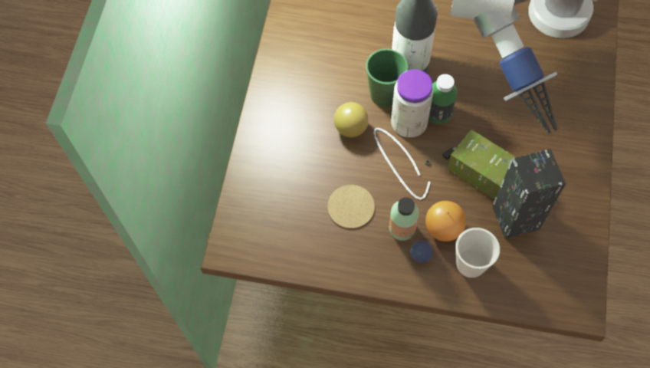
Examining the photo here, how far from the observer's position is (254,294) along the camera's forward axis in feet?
7.87

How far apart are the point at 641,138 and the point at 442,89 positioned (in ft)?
4.34

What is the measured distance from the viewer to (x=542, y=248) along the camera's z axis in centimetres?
150.6

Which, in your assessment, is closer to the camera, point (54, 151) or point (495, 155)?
point (495, 155)

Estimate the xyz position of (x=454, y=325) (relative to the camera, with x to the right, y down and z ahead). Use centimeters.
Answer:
(37.0, 40.3, 235.0)

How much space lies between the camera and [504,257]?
4.922 feet

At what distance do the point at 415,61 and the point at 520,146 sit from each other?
0.858 ft

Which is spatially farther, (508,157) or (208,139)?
(208,139)

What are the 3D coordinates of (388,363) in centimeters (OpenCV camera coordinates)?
(17.7, 50.0, 230.7)

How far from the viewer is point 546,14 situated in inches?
66.39

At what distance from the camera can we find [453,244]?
151.3 cm

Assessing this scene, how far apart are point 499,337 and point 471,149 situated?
972 millimetres

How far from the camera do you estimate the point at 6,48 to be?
2.79 meters

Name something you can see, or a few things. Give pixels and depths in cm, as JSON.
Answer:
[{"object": "bottle", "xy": [403, 219], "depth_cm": 144.5}, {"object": "cup", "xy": [386, 72], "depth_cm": 162.9}]

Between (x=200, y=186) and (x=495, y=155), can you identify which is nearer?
(x=495, y=155)

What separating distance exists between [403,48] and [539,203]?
1.300 feet

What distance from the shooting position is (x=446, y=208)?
1472 millimetres

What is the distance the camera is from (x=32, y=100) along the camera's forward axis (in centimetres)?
269.7
